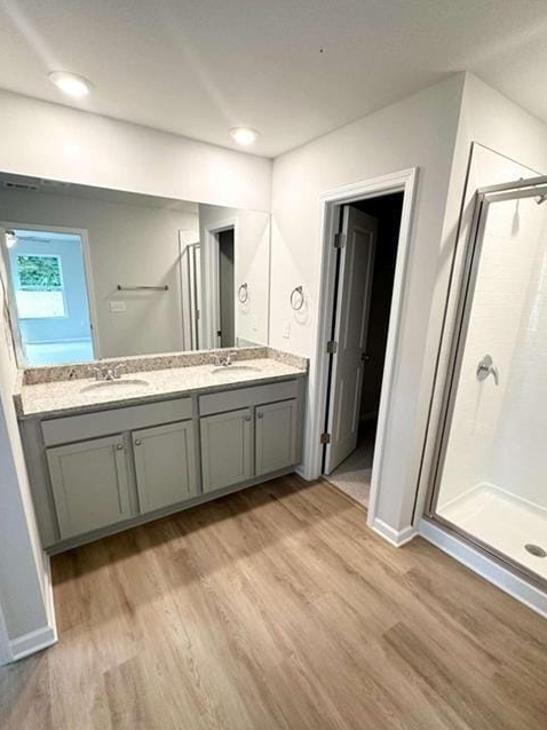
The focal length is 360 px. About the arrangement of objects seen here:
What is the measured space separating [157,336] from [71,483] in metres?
1.10

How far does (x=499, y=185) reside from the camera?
1.77 m

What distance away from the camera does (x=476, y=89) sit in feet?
5.55

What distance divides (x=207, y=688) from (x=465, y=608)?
1279mm

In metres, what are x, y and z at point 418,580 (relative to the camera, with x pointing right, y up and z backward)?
(0.79, -1.18, -1.88)

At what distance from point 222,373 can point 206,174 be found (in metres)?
1.38

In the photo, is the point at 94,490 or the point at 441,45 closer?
the point at 441,45

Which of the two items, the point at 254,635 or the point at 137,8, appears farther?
the point at 254,635

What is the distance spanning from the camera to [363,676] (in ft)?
4.58

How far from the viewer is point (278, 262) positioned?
9.39 ft

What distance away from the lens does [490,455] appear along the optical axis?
8.81 ft

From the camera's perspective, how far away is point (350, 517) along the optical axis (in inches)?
94.5

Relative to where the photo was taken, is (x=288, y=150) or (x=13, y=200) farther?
(x=288, y=150)

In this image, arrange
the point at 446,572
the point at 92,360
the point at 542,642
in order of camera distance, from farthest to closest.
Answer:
the point at 92,360
the point at 446,572
the point at 542,642

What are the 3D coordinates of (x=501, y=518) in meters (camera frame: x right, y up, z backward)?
(1.57, -1.07, -2.38)

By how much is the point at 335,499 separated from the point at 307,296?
150 cm

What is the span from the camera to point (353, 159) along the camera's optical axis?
7.12 feet

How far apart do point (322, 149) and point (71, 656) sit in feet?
9.79

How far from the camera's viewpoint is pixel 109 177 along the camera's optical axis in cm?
225

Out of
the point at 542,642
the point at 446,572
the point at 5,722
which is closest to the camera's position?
the point at 5,722

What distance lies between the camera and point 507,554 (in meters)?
1.94

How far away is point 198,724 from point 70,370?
6.38 feet

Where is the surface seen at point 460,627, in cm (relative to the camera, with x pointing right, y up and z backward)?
(89, -125, -162)
